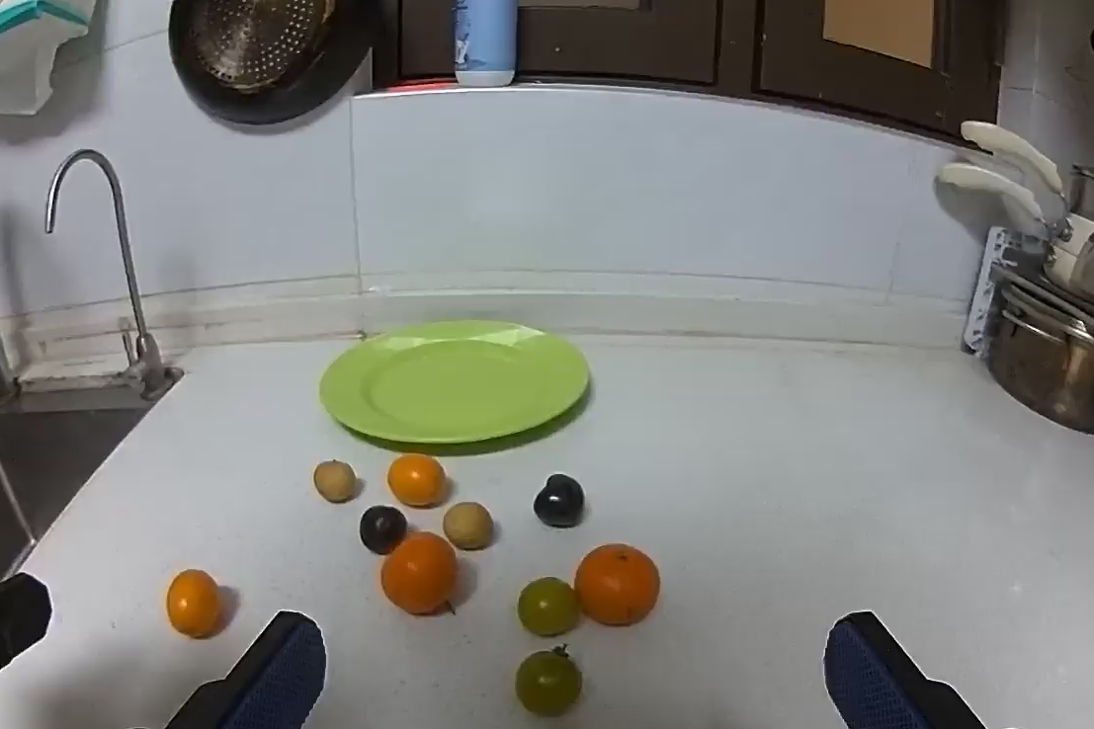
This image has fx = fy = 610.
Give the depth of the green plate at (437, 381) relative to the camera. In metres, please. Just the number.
0.496
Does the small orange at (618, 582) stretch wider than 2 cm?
yes
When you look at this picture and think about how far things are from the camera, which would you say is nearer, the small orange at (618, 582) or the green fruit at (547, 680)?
green fruit
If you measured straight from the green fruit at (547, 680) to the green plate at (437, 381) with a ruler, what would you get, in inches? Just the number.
12.4
